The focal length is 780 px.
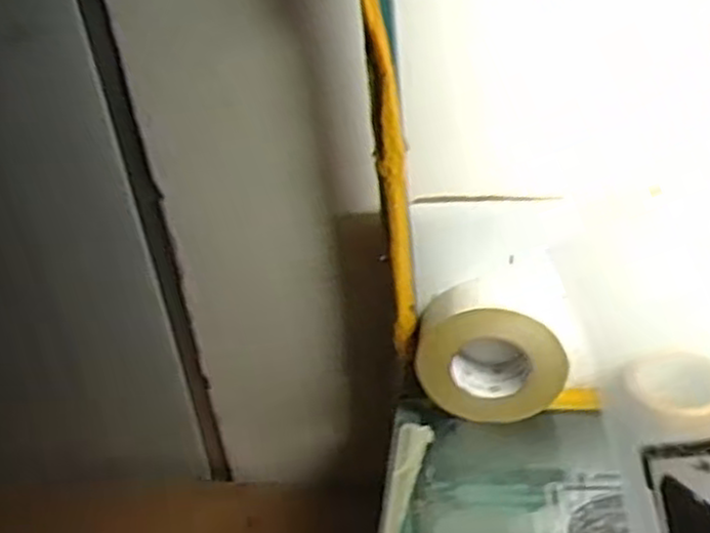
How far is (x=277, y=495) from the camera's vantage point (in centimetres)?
116.2

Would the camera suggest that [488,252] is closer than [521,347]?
No

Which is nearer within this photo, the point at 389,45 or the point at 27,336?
the point at 389,45

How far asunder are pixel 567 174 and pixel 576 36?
6.20 inches

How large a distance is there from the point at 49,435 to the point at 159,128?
42.4 cm

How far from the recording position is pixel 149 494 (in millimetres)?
1076

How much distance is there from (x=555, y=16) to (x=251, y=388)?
1.952ft

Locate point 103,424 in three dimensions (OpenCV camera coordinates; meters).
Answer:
(-0.329, 0.208, 1.033)

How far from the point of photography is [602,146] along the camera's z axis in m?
0.901

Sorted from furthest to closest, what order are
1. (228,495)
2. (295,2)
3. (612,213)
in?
(228,495) → (612,213) → (295,2)

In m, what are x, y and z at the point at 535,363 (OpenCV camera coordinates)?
(0.177, 0.095, 0.758)

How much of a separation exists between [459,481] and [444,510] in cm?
4.0

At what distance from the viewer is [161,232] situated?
88.5cm

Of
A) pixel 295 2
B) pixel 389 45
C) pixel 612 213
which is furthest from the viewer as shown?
pixel 612 213

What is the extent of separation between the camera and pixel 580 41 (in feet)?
2.873

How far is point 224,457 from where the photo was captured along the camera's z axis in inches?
41.94

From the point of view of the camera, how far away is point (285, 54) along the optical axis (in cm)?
72.6

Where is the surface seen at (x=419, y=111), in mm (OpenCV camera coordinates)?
(76, -183, 919)

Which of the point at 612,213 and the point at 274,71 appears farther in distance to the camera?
the point at 612,213

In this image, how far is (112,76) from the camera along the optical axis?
0.784 metres

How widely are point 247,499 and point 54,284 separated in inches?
16.36

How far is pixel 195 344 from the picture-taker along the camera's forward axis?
965 millimetres

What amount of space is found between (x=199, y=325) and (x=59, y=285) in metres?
0.200
